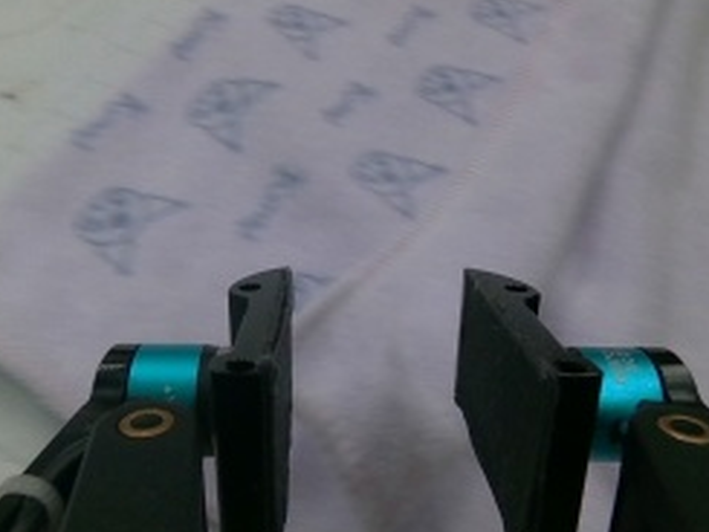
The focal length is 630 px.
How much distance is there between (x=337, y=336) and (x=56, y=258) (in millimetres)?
82

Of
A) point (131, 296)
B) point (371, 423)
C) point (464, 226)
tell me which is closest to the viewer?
point (371, 423)

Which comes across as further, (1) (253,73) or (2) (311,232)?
(1) (253,73)

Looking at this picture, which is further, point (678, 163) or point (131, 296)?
point (678, 163)

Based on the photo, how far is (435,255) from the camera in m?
0.183

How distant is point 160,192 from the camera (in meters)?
0.191

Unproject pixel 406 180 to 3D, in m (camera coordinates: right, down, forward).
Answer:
(0.016, -0.027, 0.204)

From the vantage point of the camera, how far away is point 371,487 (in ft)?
0.421

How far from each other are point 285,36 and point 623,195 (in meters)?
0.134

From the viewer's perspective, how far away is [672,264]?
0.644 ft

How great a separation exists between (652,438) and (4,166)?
192mm

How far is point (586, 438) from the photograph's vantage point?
7.4 cm

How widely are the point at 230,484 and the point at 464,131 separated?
173mm

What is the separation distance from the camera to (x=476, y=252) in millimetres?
185

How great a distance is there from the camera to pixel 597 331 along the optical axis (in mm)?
177

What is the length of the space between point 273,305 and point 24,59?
186mm

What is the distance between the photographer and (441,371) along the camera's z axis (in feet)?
0.523

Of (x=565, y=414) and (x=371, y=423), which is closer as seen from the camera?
(x=565, y=414)

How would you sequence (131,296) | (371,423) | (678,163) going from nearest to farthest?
(371,423), (131,296), (678,163)

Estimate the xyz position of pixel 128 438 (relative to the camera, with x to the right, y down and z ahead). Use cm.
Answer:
(-2.5, 1.9, 6.6)

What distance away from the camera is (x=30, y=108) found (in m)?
0.206

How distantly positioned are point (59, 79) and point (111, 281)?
9.1cm

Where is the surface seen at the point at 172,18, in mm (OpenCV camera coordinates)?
(-71, -95, 242)
